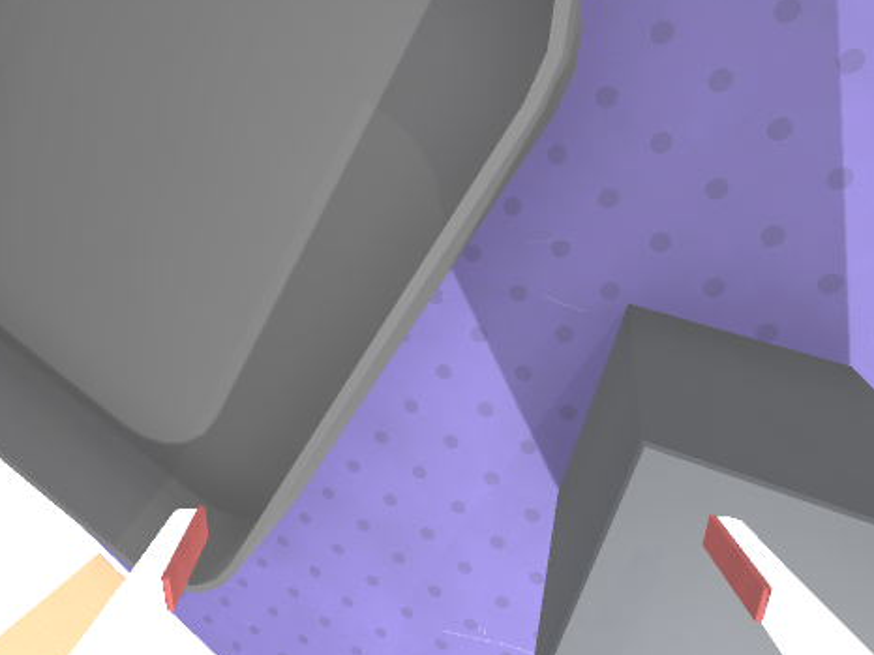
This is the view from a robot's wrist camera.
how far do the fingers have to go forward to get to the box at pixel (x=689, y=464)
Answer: 1.1 cm
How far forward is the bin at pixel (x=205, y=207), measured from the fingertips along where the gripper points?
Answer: 16.0 cm
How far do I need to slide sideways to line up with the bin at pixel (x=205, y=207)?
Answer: left 9.4 cm
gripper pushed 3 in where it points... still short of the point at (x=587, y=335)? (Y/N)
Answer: Y
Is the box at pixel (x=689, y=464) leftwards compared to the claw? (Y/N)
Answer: N
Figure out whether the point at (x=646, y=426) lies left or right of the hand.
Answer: right
